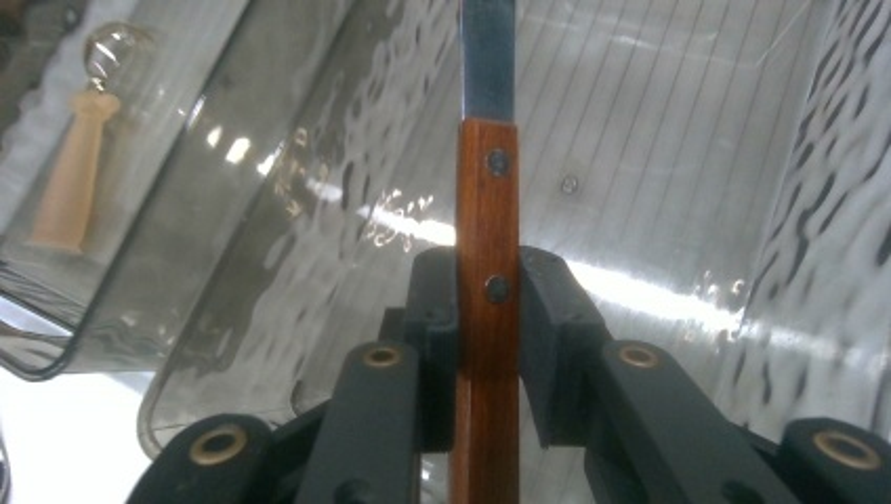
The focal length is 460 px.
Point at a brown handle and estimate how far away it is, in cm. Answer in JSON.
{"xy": [66, 204], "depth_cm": 20.9}
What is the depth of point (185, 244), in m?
0.148
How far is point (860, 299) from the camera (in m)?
0.107
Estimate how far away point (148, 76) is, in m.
0.237
